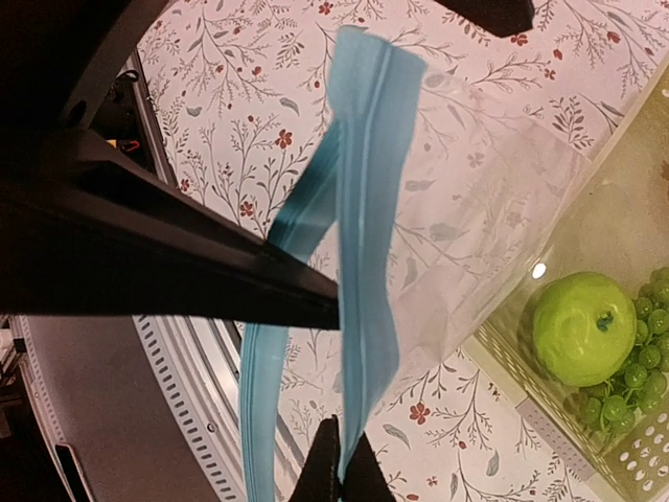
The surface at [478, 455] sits 25.1 cm from the camera.
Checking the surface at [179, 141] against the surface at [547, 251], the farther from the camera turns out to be the surface at [179, 141].
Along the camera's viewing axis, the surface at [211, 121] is 36.7 cm out.
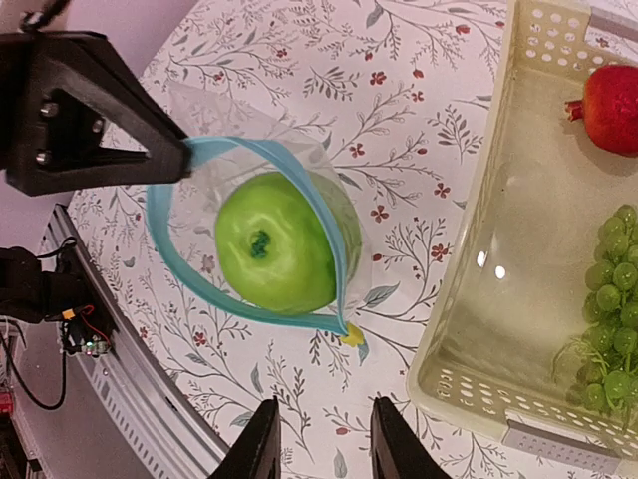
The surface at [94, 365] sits 38.4 cm from the camera.
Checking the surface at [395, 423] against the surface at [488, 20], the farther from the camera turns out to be the surface at [488, 20].
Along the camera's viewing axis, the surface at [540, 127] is 23.3 cm out.
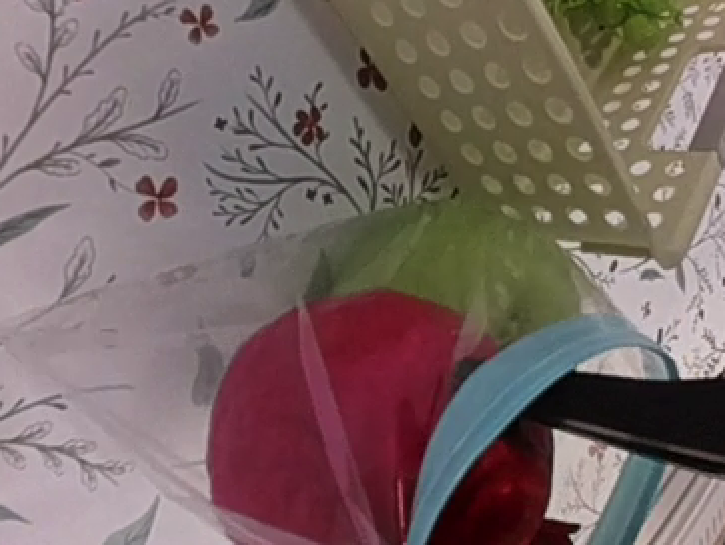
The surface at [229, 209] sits 20.4 cm from the camera.
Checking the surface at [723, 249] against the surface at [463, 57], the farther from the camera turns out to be the surface at [723, 249].
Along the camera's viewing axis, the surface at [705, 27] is 29.5 cm out.
